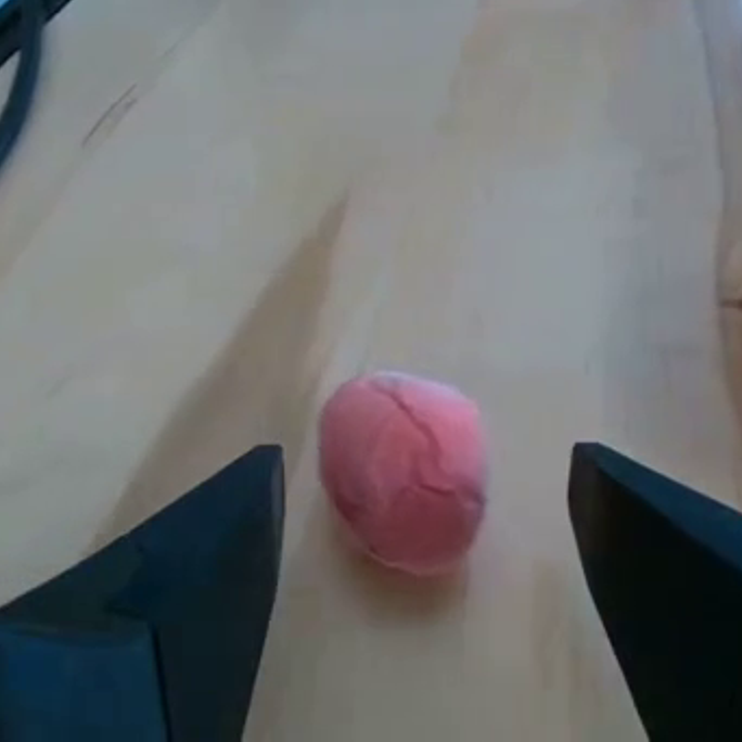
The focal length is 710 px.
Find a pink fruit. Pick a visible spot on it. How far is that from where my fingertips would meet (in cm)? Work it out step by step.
Where the fingertips would meet: at (433, 476), depth ≈ 10.9 cm
Pink fruit: at (406, 467), depth ≈ 11.6 cm
Ahead = object depth - fingertip depth = 11.6 - 10.9 = 0.7 cm
Right of the fingertips ≈ -0.4 cm
Down from the fingertips ≈ 0.0 cm
Total distance = √(ahead² + right² + down²) = √(0.7² + (-0.4)² + 0.0²) = 0.8 cm
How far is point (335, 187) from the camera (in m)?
0.204
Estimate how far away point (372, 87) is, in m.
0.237
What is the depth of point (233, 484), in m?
0.089
